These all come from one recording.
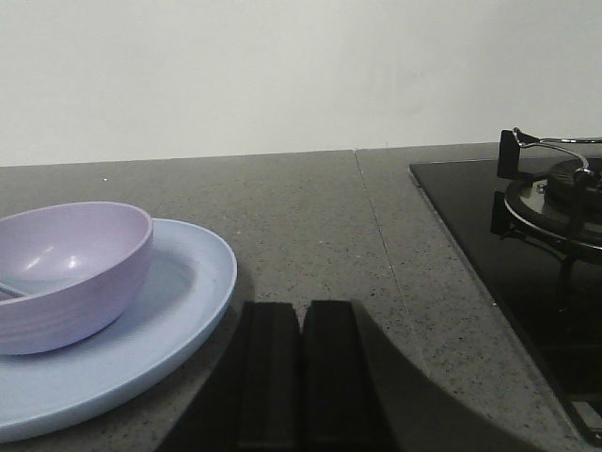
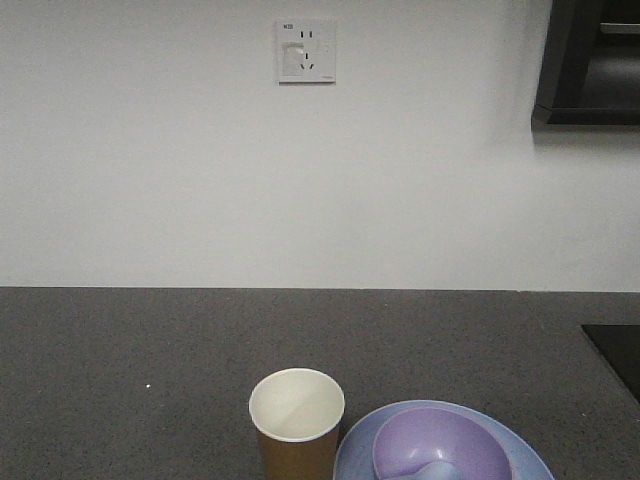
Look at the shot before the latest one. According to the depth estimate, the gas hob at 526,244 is 370 mm from the camera.
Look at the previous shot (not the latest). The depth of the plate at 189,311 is 303 mm.
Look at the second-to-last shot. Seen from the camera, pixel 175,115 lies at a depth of 662 mm.
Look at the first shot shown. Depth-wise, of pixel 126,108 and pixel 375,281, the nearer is pixel 375,281.
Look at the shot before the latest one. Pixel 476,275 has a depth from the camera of 343 mm.
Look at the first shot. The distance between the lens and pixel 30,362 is 268 mm.
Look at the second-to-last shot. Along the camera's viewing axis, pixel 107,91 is 651 mm out.
